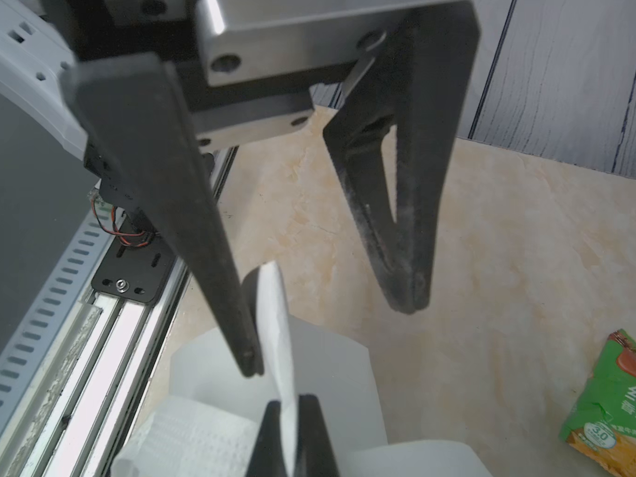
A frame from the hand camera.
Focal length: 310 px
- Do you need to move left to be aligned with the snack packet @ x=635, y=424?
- no
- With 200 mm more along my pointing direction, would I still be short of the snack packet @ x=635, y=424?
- no
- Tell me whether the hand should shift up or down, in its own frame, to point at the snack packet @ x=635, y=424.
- down
